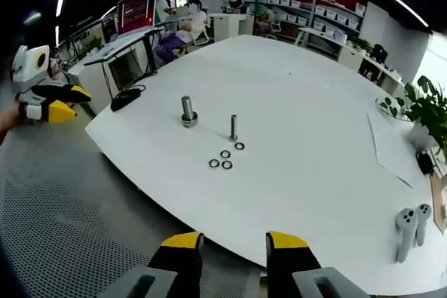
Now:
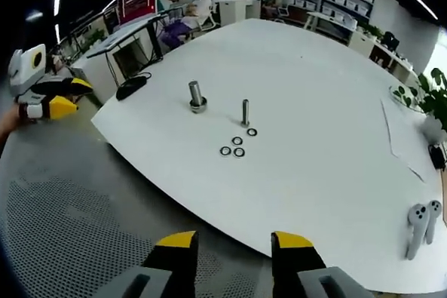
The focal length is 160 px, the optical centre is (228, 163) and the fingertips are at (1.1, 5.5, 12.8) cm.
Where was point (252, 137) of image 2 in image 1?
[239, 151]
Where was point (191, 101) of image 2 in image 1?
[183, 115]
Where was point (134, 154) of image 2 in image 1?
[126, 164]
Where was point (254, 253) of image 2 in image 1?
[242, 261]
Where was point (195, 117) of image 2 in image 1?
[186, 131]
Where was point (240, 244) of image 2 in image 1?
[228, 253]
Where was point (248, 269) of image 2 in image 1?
[235, 279]
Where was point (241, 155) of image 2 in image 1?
[228, 167]
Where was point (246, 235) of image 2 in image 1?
[235, 243]
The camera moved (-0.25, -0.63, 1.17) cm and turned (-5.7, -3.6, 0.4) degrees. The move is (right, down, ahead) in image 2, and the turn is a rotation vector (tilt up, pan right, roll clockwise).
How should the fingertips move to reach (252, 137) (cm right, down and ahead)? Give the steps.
In image 1: (239, 151)
Lens distortion: small
With the camera's turn undone = (239, 151) rotated by (5.7, 3.6, -0.4) degrees = (249, 135)
Disparity in x = 249 - 252 = -3 px, too small to triangulate
Depth ~ 27.8 cm
Right of the camera = (x - centre x) * depth / focal length = (252 - 228) * 27.8 / 160 = 4.2 cm
Down from the camera = (y - centre y) * depth / focal length = (137 - 163) * 27.8 / 160 = -4.5 cm
From the fingertips = (right, down, depth) - fingertips = (4.2, -4.5, 27.8) - (1.1, 5.5, 12.8) = (3.1, -10.0, 15.0) cm
Between the fingers? no
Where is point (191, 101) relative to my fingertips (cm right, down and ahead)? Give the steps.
In image 1: (183, 115)
Lens distortion: small
With the camera's turn undone = (183, 115) rotated by (5.7, 3.6, -0.4) degrees = (192, 98)
Disparity in y = 98 - 101 = -3 px, too small to triangulate
Depth ~ 30.5 cm
Right of the camera ~ -7.6 cm
Down from the camera ~ -12.7 cm
From the fingertips = (right, down, depth) - fingertips = (-7.6, -12.7, 30.5) - (1.1, 5.5, 12.8) = (-8.7, -18.2, 17.7) cm
Between the fingers? no
